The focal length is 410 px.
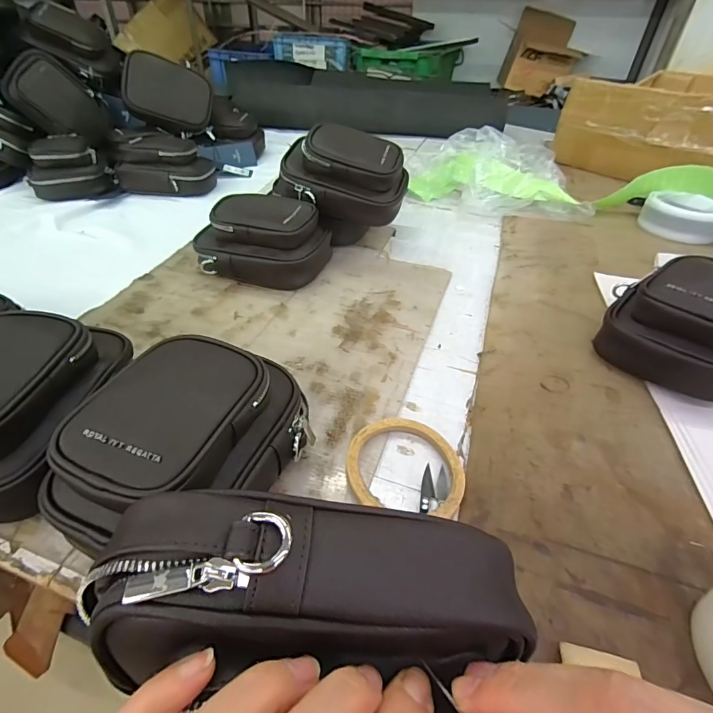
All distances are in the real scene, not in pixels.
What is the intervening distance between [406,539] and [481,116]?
1.24 m

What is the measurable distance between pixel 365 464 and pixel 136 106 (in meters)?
0.91

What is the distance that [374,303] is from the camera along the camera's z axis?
0.51 metres

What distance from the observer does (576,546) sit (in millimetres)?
285

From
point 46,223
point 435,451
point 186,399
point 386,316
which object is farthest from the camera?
point 46,223

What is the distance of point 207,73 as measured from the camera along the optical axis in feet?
6.79

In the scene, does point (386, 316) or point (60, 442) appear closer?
point (60, 442)

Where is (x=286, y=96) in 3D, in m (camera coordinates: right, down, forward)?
(-0.205, -0.757, 1.170)

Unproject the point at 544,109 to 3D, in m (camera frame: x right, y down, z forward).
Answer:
(0.786, -1.035, 1.698)

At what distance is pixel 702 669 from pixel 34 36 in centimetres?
130.1

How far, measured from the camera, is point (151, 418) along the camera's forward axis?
0.25 meters

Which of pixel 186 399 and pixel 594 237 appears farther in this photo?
pixel 594 237

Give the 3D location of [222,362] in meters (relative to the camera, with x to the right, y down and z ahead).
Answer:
(-0.100, 0.004, 0.302)

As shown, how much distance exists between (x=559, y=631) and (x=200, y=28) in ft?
8.97

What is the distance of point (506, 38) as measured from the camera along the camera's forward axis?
6.157 feet

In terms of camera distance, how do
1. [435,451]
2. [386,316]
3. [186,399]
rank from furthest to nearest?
1. [386,316]
2. [435,451]
3. [186,399]

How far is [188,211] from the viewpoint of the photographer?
735 millimetres

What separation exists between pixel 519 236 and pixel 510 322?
0.811 ft

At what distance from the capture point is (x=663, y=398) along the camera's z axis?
0.39 m

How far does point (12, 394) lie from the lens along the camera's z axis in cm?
26.9

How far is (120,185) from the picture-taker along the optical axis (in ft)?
2.57

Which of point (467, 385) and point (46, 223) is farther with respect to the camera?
point (46, 223)

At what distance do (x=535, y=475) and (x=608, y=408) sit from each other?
11.8 cm
